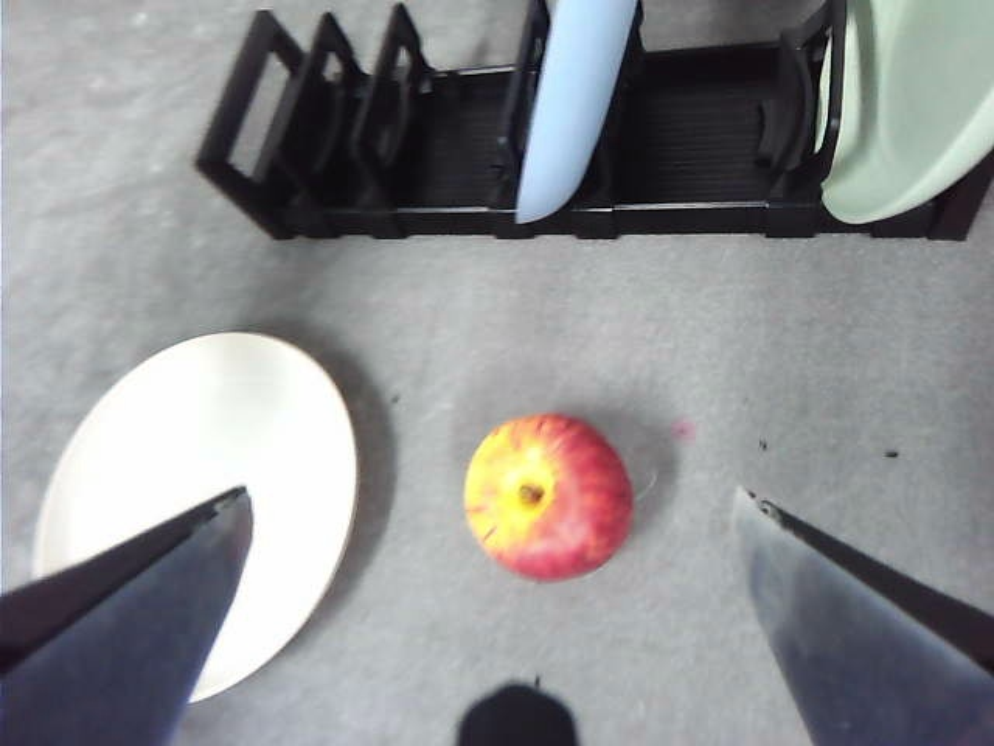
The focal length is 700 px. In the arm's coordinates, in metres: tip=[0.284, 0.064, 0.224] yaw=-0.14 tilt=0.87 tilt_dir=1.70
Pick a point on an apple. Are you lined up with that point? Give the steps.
Apple: at (547, 495)
Going straight down, the gripper lands at: (642, 629)
Gap right in the image ~ -0.028 m
Gap up in the image ~ 0.047 m
Image right, in the arm's axes = (cos(yaw), sin(yaw)) = (cos(-0.14), sin(-0.14)) = (0.990, -0.140)
Image up, in the arm's axes = (-sin(yaw), cos(yaw)) = (0.140, 0.990)
Move = gap right * image right + gap up * image up = -0.028 * (0.990, -0.140) + 0.047 * (0.140, 0.990) = (-0.021, 0.050) m
New position = tip + move = (0.284, 0.064) + (-0.021, 0.050) = (0.263, 0.114) m
Length of the move = sqrt((-0.021)**2 + 0.050**2) = 0.054 m
Lined up (within 0.02 m)? 0.054 >= 0.02, so no
